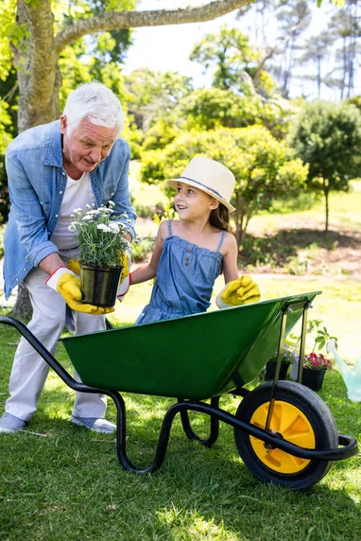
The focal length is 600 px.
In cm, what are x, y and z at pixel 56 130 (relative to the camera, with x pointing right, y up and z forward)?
(-51, 58, 246)

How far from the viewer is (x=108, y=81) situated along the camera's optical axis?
1104 centimetres

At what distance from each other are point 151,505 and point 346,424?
1.38 metres

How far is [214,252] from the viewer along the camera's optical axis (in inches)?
99.3

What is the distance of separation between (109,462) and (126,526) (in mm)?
508

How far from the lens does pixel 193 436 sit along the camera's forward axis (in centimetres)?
257

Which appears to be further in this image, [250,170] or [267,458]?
[250,170]

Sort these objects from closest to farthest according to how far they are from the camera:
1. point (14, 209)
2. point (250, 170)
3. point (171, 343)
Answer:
1. point (171, 343)
2. point (14, 209)
3. point (250, 170)

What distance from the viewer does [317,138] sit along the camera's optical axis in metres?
12.2

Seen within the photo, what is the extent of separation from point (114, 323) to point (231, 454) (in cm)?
311

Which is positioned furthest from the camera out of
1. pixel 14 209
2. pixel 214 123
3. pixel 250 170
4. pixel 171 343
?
pixel 214 123

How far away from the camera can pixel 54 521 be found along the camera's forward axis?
1.81 metres

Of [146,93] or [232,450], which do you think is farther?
[146,93]

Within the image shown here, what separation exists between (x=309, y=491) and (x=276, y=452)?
0.17m

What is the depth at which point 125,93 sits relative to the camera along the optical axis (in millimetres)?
12020

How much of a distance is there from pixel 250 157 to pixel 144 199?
527 cm

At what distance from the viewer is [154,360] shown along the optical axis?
6.52 ft

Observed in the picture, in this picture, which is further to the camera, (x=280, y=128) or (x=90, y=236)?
(x=280, y=128)

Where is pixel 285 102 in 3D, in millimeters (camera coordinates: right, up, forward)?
(2646, 4211, 14999)

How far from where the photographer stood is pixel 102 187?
2568 millimetres

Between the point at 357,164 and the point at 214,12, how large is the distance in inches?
338

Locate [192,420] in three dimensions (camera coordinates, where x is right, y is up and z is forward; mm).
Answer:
(58, -736, 2927)

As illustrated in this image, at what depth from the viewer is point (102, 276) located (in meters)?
2.08
